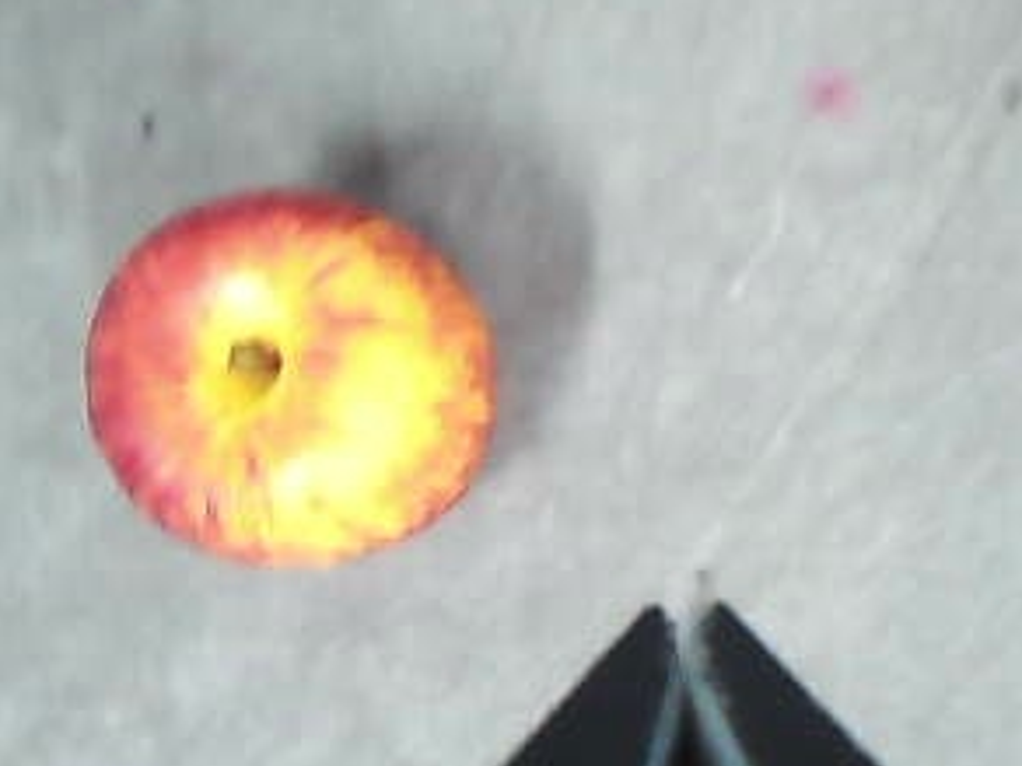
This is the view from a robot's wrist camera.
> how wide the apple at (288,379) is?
3.0 in.
